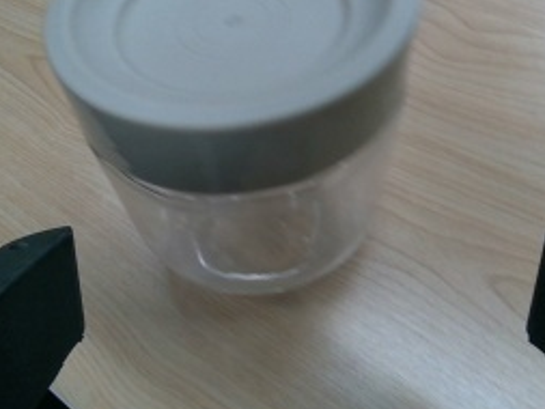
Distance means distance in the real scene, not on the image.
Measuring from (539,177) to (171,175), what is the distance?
14.4 cm

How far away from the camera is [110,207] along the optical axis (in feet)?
0.58

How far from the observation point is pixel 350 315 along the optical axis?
0.488ft

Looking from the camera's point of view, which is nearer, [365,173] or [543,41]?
[365,173]

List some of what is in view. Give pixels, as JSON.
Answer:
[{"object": "grey plastic lid", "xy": [231, 121]}]

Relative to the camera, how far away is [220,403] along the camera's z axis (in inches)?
5.35

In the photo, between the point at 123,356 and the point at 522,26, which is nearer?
the point at 123,356

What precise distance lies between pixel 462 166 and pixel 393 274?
54 mm

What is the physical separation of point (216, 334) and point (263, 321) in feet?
0.05

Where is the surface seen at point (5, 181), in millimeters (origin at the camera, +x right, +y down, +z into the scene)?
(-108, -9, 187)

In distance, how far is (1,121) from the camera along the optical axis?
206 millimetres

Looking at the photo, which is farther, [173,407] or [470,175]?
[470,175]

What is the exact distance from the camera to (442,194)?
0.17 m

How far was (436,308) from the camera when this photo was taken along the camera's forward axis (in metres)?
0.15

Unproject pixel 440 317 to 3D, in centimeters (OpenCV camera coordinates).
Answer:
(5.3, 3.5, 14.7)

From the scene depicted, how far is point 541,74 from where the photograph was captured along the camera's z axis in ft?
0.66

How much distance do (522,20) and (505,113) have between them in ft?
0.20

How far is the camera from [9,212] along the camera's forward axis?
0.585ft
